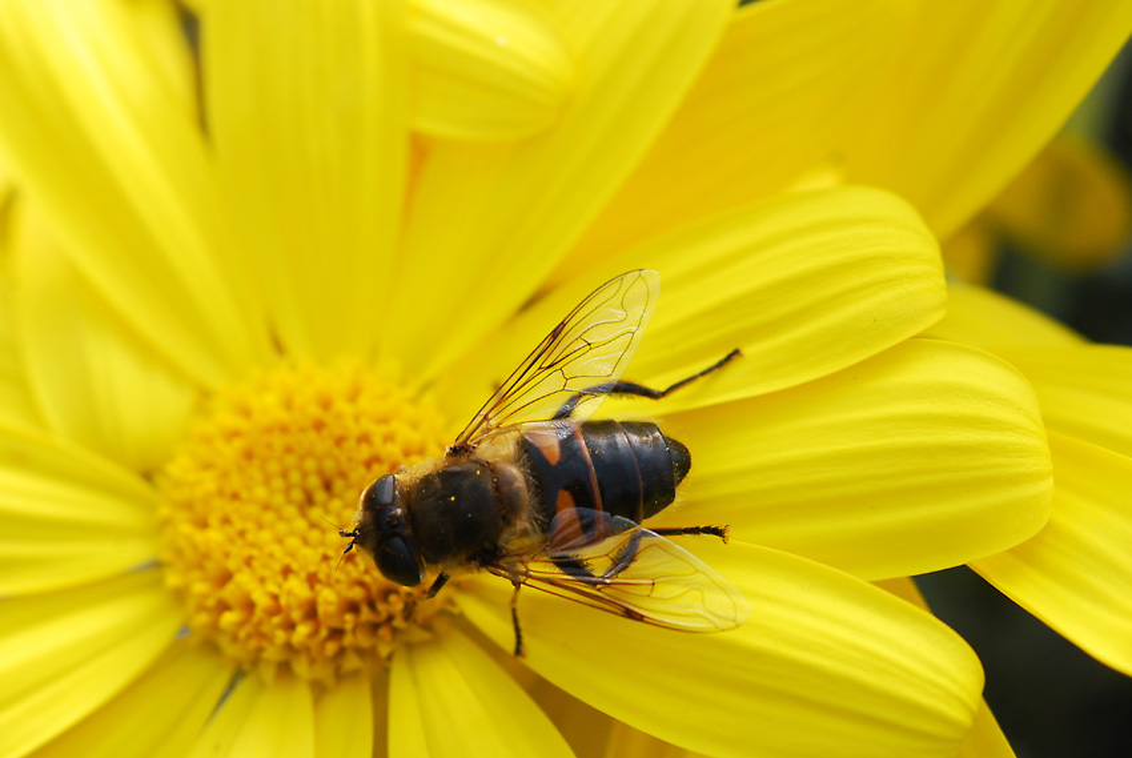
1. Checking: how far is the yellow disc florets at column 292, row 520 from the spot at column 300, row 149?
1.7 cm
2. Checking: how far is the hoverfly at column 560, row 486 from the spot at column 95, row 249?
2.4 cm
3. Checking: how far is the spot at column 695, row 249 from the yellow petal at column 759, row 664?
1.8 cm
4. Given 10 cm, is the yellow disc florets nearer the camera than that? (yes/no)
Yes
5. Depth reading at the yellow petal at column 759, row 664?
6.1 cm
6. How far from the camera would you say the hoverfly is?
6.6 cm
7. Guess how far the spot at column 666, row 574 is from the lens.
6.3 cm
